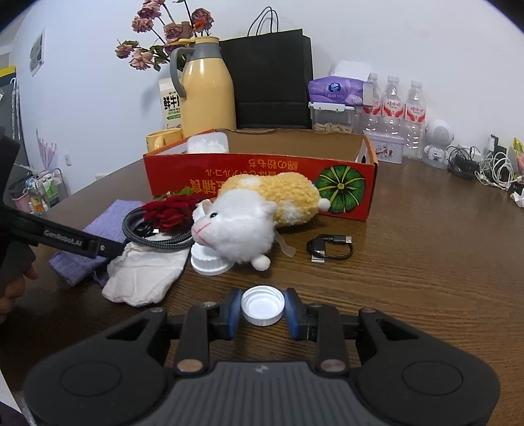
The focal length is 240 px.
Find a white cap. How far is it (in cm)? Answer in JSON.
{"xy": [262, 303], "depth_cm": 14.4}
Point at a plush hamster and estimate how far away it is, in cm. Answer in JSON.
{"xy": [237, 225], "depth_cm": 16.8}
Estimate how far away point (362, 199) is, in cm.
25.4
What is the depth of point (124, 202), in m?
0.295
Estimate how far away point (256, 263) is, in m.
0.180
